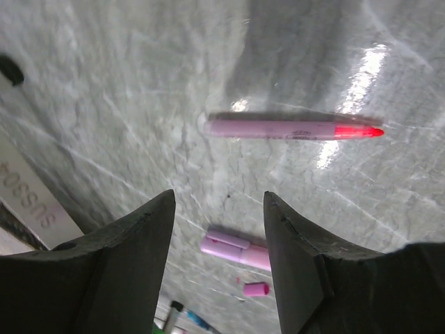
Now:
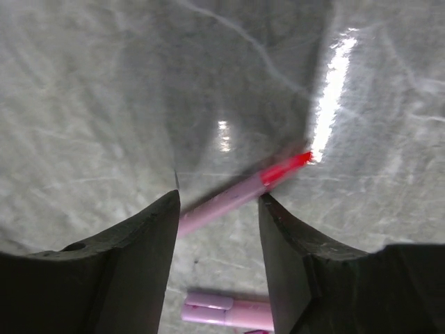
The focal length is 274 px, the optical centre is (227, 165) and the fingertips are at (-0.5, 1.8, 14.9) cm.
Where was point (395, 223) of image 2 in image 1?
[425, 180]
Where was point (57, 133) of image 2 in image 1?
[150, 39]
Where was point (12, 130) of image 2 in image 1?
[110, 28]
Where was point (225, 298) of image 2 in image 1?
[243, 240]
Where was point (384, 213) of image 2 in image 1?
[417, 168]
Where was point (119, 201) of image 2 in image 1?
[180, 119]
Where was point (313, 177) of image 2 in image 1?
[367, 120]
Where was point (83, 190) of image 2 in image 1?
[152, 102]
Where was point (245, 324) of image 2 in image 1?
[258, 265]
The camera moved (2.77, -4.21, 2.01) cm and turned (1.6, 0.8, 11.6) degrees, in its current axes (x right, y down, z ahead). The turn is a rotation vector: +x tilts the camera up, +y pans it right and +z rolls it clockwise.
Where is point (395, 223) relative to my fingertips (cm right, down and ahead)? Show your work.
In image 1: (425, 180)
Lens distortion: small
Corrected for the turn = (425, 180) rotated by (-1.6, -0.8, -11.6) degrees = (419, 148)
Parallax in y = 148 − 223 = -75 px
Pixels from centre = 148 − 165 = -17 px
Depth = (focal length × move down − pixels from centre × move ahead) / parallax = (274 × (-4.21) − (-17) × 2.01) / (-75) = (-1153.54 − (-34.17)) / (-75) = -1119.37 / (-75) = 14.9 cm
Right of the camera ≈ 9.3 cm
Down from the camera ≈ 3.2 cm
From the fingertips = (right, down, depth) − fingertips = (9.3, 3.2, 14.9) − (-0.5, 1.8, 14.9) = (9.8, 1.4, 0.0) cm
Between the fingers? no
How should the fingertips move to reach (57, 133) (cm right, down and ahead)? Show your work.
In image 1: (150, 39)
Lens distortion: small
Corrected for the turn = (150, 39) rotated by (-1.6, -0.8, -11.6) degrees = (124, 66)
Parallax in x = 124 − 57 = 67 px
Pixels from centre = 124 − 227 = -103 px
Depth = (focal length × move right − pixels from centre × move ahead) / parallax = (274 × 2.77 − (-103) × 2.01) / 67 = (758.98 − (-207.03)) / 67 = 966.01 / 67 = 14.4 cm
Right of the camera ≈ -9.1 cm
Down from the camera ≈ -1.7 cm
From the fingertips = (right, down, depth) − fingertips = (-9.1, -1.7, 14.4) − (-0.5, 1.8, 14.9) = (-8.6, -3.5, -0.5) cm
Between the fingers? no
